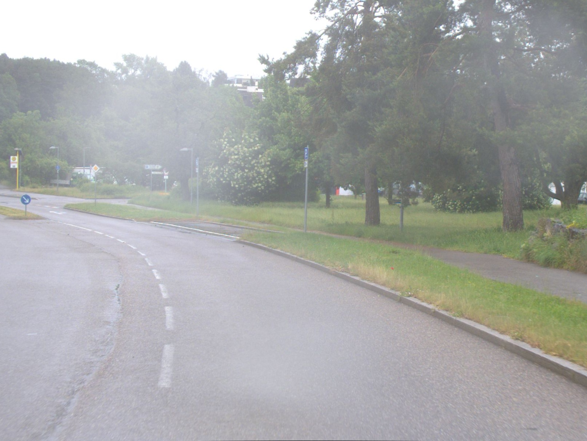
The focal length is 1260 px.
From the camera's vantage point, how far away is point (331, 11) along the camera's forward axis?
169 feet

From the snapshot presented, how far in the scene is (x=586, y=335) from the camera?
12.1 meters

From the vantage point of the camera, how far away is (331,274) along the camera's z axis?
24007 mm

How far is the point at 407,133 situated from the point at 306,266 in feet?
44.1

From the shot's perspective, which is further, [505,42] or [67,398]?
[505,42]

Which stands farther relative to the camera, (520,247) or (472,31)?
(472,31)

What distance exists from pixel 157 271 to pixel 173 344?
39.1 feet

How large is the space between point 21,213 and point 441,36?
123ft

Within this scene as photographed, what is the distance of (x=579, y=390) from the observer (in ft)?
33.1

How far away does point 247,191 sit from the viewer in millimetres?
79517

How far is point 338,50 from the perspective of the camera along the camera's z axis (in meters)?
50.2

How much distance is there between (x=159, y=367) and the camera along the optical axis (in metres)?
11.6

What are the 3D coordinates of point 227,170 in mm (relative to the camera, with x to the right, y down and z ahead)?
(-4093, -3073, 77778)

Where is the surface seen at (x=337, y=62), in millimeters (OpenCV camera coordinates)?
(1749, -6217, 49775)

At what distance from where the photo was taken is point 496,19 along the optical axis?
3881cm

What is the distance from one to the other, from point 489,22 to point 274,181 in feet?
132

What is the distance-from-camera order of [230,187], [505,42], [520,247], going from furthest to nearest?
1. [230,187]
2. [505,42]
3. [520,247]

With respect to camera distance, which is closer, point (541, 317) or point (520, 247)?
point (541, 317)

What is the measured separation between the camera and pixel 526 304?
51.1 feet

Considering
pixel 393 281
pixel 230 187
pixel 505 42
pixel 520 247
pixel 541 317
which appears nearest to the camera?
pixel 541 317

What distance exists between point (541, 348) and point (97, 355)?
14.4 feet

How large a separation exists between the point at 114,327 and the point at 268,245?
2106 cm

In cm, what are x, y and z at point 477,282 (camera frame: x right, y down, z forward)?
(280, 93, 1908)
